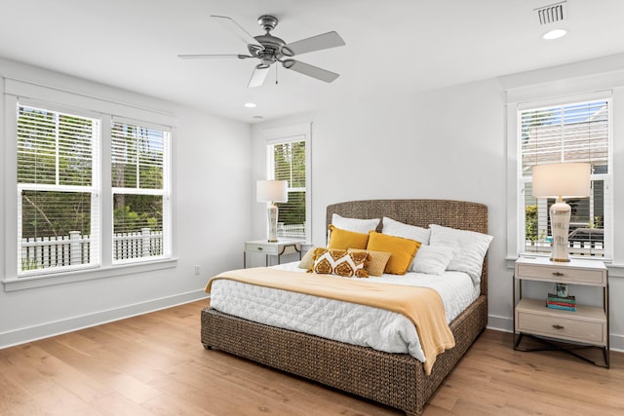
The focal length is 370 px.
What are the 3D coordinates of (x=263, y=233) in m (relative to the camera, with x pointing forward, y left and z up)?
(5.67, 0.73, -0.38)

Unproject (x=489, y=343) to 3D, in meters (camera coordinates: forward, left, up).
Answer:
(3.36, -1.60, -1.22)

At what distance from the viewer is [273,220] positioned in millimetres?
5035

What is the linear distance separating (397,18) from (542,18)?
3.21 ft

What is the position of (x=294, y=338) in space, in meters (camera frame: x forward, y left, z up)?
(2.63, 0.12, -0.92)

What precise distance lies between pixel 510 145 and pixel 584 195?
0.87 meters

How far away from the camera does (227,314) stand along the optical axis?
3125 millimetres

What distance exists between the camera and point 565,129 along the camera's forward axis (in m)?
3.48

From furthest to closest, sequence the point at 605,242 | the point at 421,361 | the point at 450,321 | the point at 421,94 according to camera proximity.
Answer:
the point at 421,94 → the point at 605,242 → the point at 450,321 → the point at 421,361

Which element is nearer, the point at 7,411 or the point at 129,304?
the point at 7,411

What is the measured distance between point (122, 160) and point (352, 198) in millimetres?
2720

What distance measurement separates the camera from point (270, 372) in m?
2.78

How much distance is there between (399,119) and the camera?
434 cm

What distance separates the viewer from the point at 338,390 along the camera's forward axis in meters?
2.50

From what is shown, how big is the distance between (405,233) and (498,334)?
1.30 metres

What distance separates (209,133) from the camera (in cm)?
516

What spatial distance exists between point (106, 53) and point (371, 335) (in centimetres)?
306

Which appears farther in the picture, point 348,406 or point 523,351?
point 523,351

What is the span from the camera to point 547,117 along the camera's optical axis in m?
3.56

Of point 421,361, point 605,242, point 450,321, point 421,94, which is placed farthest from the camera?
point 421,94

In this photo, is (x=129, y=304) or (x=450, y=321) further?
(x=129, y=304)

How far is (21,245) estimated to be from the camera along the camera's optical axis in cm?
341

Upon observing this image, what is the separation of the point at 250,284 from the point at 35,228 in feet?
7.17
